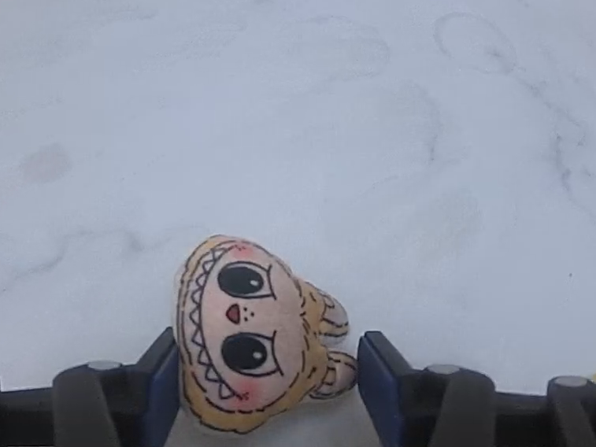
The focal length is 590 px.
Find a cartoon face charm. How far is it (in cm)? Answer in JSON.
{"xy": [253, 330], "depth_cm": 13.8}
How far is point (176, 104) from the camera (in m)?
0.244
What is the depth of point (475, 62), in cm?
27.9
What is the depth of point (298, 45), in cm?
27.0
